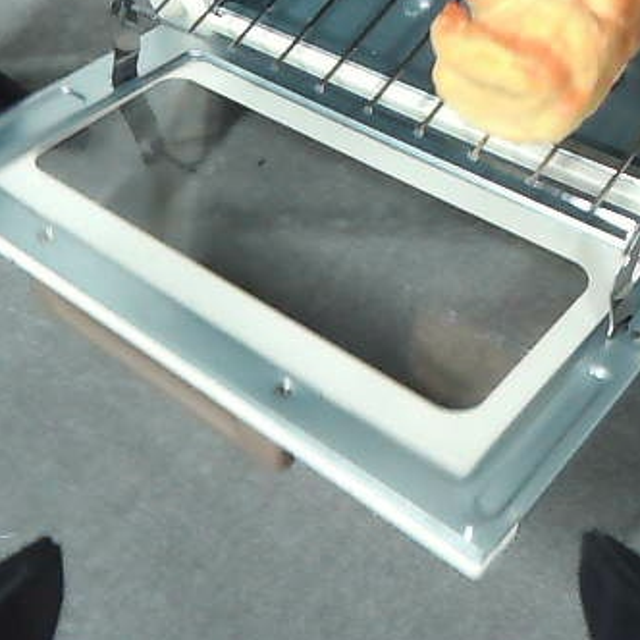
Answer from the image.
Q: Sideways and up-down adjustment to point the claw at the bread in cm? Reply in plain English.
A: It needs 7 centimeters right and 8 centimeters up.
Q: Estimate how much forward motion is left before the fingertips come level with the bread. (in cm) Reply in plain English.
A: Around 19 centimeters to go.
